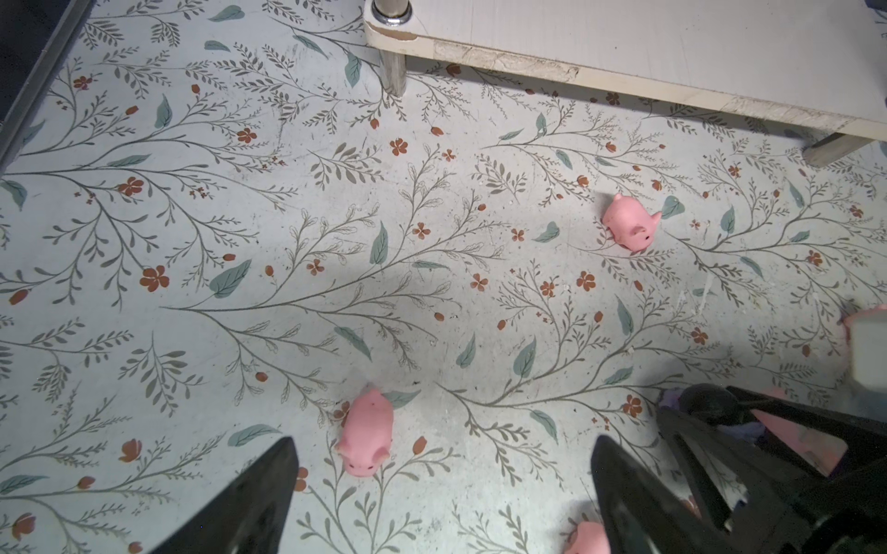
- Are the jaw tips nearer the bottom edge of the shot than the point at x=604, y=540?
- no
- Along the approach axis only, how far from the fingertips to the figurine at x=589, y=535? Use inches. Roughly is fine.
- approx. 2 in
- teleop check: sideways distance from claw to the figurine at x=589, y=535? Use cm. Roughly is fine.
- 9 cm right
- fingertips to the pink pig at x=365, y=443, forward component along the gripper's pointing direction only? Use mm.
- approx. 64 mm
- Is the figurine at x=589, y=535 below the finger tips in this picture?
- yes
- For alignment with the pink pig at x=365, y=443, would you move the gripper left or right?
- left
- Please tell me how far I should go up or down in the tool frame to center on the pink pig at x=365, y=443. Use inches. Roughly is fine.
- 3 in down
